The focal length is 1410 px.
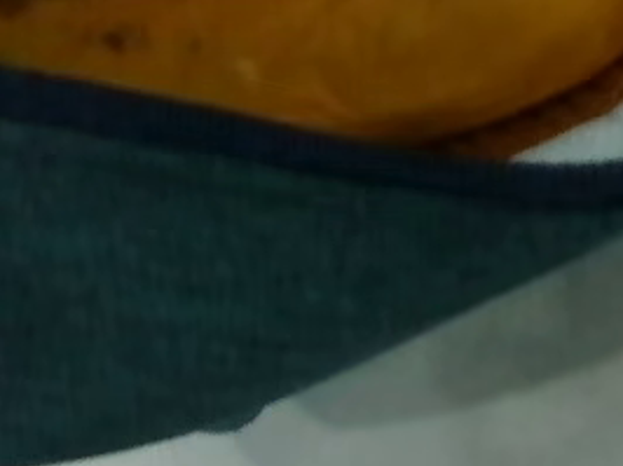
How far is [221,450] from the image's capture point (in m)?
0.253

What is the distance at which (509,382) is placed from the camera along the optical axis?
9.55 inches

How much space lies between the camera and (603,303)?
243 millimetres

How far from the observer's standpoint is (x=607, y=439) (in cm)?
23.4

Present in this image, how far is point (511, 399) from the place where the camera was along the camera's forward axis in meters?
0.241

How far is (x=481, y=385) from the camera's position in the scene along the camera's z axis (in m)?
0.244

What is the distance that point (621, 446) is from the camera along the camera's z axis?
0.765ft

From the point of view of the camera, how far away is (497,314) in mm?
247

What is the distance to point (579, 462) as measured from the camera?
0.234 metres
